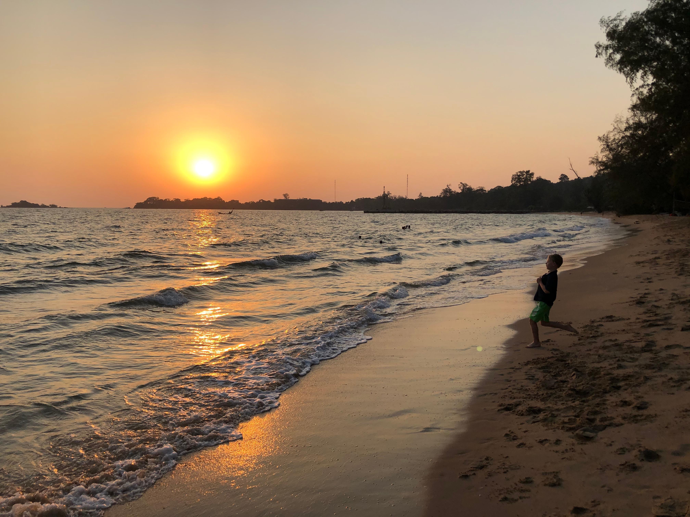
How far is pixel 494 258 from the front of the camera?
25328 millimetres

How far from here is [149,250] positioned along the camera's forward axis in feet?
101

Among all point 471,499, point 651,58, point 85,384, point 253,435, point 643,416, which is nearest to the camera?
point 471,499

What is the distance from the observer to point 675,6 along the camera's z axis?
2291 centimetres

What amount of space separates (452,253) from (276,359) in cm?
2289

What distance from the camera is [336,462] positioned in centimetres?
428

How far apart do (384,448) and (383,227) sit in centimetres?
7309

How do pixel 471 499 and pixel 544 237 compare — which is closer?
pixel 471 499

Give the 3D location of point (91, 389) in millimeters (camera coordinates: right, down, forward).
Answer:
(-3434, 1774, 6340)

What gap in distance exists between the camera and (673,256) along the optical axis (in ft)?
53.8

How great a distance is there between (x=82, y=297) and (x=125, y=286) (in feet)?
7.93

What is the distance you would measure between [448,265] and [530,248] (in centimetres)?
1127

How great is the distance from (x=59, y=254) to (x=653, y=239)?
3375cm

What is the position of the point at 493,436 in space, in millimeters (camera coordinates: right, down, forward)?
(1433, 1723, 4520)

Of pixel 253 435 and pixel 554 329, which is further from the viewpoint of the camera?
pixel 554 329

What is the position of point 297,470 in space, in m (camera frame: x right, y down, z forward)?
(-0.43, 1.89, 4.18)

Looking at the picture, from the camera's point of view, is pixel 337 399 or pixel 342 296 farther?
pixel 342 296

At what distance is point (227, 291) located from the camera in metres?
15.4

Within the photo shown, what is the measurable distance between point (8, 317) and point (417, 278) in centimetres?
1296

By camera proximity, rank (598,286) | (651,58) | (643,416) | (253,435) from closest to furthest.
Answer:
(643,416) → (253,435) → (598,286) → (651,58)

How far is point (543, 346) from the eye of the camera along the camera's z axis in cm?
749

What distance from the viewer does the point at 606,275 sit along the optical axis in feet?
48.1

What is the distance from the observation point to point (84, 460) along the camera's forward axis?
4.53 meters
